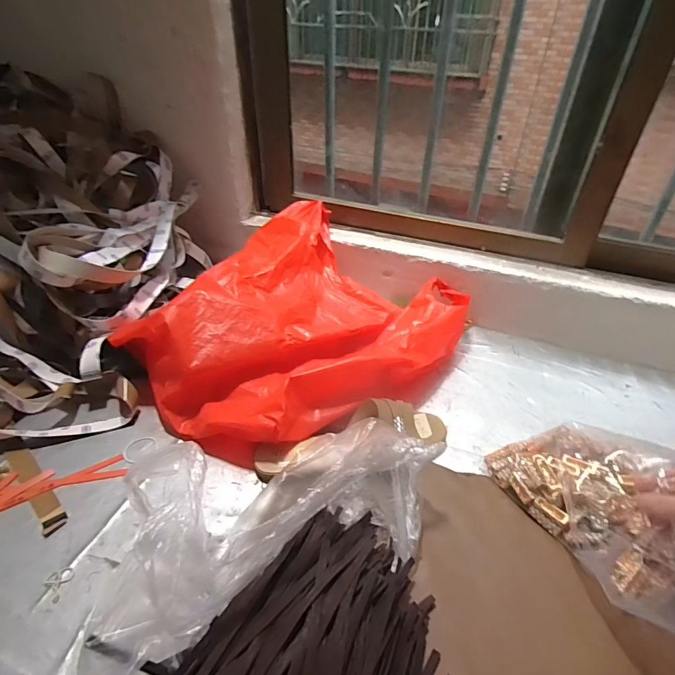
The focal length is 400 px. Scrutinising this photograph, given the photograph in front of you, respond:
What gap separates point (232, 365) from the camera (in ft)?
1.75

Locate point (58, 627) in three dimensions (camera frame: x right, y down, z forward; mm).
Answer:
(-247, 258, 357)

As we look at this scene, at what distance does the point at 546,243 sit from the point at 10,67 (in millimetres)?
1069

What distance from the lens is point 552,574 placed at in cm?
38.8

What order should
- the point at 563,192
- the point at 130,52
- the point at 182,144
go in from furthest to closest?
the point at 182,144 → the point at 130,52 → the point at 563,192

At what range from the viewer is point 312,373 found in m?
0.50

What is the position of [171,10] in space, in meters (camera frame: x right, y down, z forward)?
(-0.256, -0.505, 0.671)

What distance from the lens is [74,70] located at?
767 mm

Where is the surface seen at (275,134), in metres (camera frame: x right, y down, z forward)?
(-0.115, -0.381, 0.795)

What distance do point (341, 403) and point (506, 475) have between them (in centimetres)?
21.9

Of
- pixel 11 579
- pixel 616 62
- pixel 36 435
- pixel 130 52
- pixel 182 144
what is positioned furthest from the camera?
pixel 182 144

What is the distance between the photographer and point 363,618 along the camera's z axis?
320mm

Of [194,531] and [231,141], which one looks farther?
[231,141]

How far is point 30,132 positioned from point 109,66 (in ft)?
0.59

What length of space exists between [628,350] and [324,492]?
64.9cm

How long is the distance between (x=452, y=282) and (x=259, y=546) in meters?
0.56

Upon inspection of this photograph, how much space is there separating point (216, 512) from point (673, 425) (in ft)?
2.06

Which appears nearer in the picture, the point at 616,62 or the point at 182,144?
the point at 616,62

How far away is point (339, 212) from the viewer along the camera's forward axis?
2.615 feet

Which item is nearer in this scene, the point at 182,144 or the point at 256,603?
the point at 256,603

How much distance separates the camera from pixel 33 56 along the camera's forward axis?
77.7cm

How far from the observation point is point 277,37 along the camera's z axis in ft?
2.31

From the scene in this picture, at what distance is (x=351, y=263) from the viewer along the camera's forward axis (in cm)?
79.0
